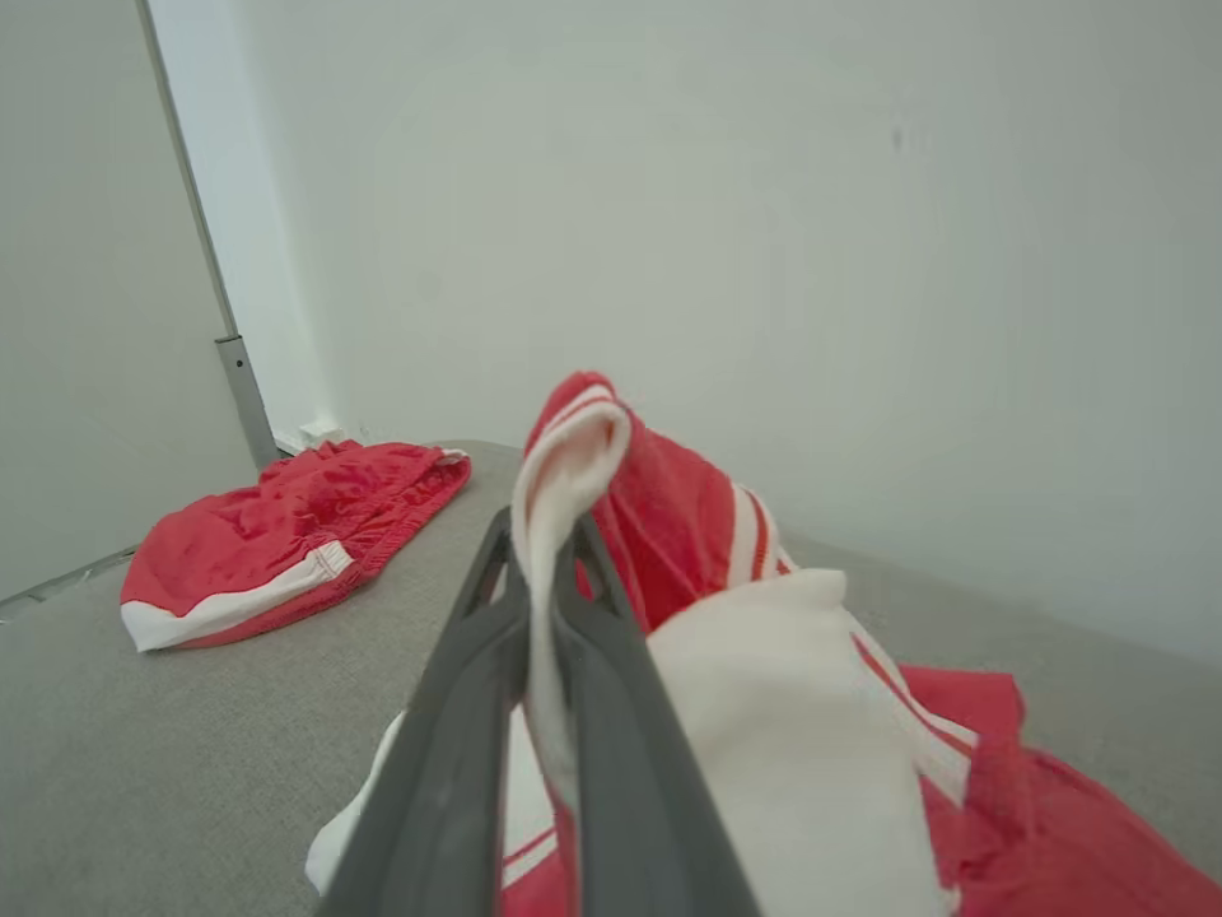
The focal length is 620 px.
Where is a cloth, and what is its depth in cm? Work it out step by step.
Position in the image: (255, 558)
Endpoints: (124, 622), (464, 455)
Span in the image = √((464 - 124)² + (622 - 455)²) = 379 px
Physical span ≈ 25.5 cm
Depth = focal length × physical span / span in the image = 620 × 25.5 / 379 = 41.7 cm
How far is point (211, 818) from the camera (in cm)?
25.6
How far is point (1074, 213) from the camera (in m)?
0.38
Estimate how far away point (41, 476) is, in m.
0.94
